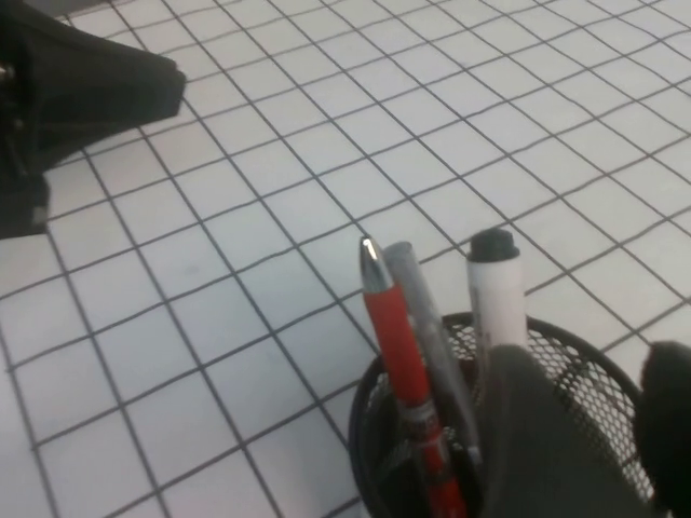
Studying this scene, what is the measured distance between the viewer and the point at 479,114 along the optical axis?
0.463 meters

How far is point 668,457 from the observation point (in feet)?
0.343

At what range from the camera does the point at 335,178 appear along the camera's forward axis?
0.419m

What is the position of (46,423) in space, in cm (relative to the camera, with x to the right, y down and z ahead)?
(-13.4, 7.3, 30.4)

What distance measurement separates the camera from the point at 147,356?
0.328 meters

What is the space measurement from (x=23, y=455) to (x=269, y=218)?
182 millimetres

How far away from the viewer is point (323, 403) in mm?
309

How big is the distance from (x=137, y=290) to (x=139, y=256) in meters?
0.026

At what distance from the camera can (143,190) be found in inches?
16.24

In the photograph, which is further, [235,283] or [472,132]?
[472,132]

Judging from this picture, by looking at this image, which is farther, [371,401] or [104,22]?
[104,22]

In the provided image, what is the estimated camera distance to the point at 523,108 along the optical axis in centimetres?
46.8

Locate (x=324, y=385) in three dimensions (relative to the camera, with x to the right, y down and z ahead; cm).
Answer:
(-0.6, 5.8, 31.6)

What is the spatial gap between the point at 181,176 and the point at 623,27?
382mm

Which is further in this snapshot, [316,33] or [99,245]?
[316,33]

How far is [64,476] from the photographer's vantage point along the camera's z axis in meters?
0.287

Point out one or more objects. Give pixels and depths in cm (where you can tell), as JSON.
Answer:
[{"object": "black cap", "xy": [493, 246], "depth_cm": 19.7}, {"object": "black mesh pen holder", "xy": [369, 433]}, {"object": "grey pen", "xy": [427, 325], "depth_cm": 21.7}]

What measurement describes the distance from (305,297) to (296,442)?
86 mm
